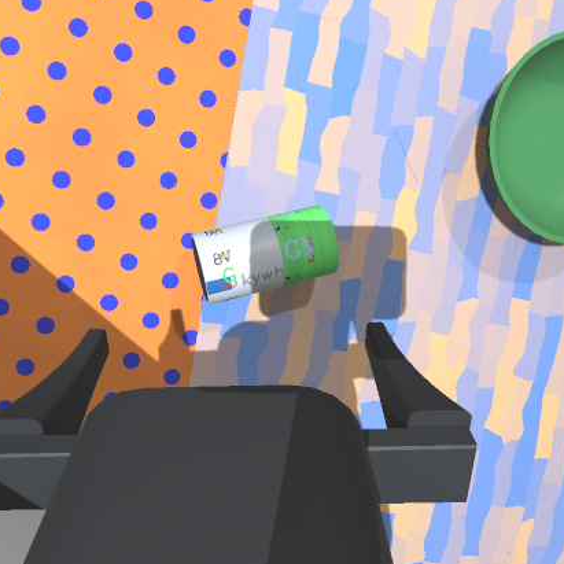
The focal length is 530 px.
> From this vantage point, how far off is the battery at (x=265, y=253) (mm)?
226
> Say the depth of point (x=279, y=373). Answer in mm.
271
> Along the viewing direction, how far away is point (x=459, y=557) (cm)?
31.6
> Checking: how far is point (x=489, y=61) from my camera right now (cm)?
27.4
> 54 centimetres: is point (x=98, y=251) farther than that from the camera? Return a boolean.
False
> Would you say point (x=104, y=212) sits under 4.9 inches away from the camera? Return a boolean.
False
